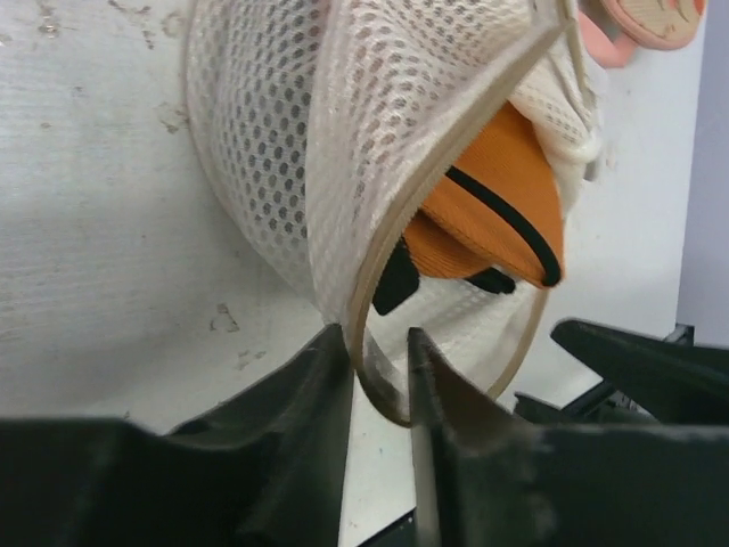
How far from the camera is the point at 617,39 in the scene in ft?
1.21

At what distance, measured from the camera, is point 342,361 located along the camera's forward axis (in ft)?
0.39

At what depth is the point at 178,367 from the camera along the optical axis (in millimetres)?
196

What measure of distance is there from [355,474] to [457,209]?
171mm

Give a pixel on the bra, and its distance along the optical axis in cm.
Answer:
[494, 215], 17.2 cm

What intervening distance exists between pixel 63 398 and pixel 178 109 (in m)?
0.11

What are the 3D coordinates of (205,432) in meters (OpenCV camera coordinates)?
(-0.022, 0.023, 0.071)

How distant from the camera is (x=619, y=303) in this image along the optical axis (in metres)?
0.49

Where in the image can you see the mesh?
(312, 148)

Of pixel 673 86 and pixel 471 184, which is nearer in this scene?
pixel 471 184

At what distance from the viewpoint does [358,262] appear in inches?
4.66

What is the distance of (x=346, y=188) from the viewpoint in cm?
12.2

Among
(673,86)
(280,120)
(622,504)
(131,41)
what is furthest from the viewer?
(673,86)

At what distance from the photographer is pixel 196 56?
179 millimetres

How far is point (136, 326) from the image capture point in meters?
0.18

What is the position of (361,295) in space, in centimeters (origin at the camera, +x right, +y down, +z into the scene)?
(-0.1, 0.5, 11.9)

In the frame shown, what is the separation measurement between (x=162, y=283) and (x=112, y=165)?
0.04 m

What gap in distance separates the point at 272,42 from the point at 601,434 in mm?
151
